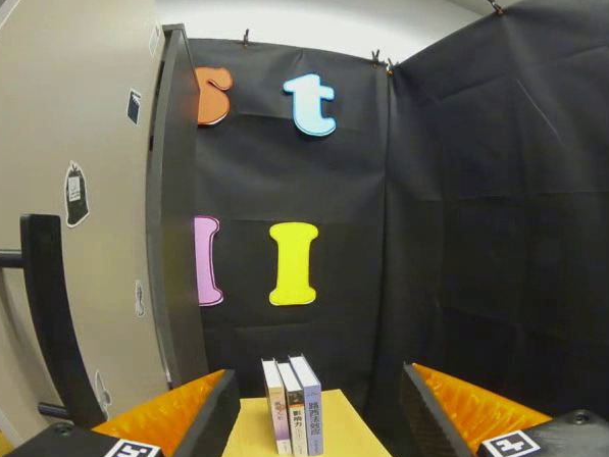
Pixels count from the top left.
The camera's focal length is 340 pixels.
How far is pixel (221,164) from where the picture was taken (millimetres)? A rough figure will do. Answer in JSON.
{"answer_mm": 1002}
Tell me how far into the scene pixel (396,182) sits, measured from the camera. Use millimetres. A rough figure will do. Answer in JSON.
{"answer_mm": 1170}
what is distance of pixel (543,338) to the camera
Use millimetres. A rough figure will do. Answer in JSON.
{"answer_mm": 554}
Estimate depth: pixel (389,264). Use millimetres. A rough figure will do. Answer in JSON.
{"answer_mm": 1178}
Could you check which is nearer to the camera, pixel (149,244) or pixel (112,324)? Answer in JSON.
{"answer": "pixel (112,324)"}
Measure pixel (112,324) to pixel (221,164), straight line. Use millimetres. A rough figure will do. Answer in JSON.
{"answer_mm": 831}
